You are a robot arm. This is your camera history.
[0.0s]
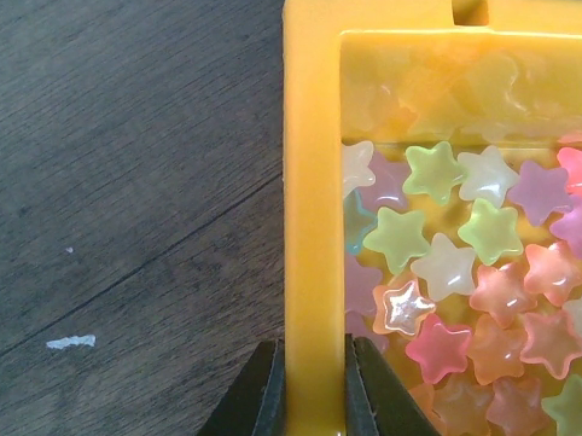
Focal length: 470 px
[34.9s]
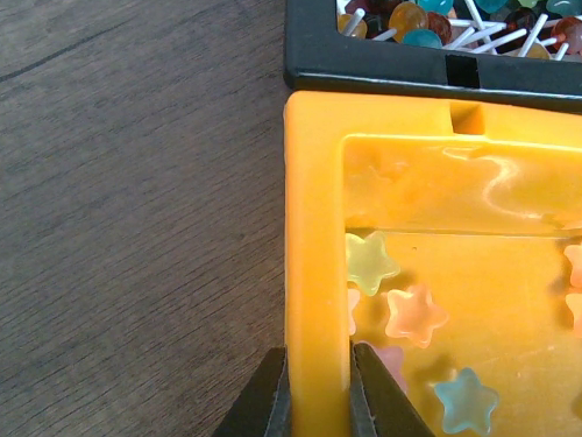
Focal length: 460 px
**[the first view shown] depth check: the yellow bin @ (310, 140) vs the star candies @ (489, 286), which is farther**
the star candies

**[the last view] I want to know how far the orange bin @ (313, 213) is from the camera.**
7.8 centimetres

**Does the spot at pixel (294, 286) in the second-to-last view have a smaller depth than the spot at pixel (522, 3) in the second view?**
yes

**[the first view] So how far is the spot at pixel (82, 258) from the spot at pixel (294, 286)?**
10.2 centimetres

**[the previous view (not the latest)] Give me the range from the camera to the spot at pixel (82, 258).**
15.8 centimetres

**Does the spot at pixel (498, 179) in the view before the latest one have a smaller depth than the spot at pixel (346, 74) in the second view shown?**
no

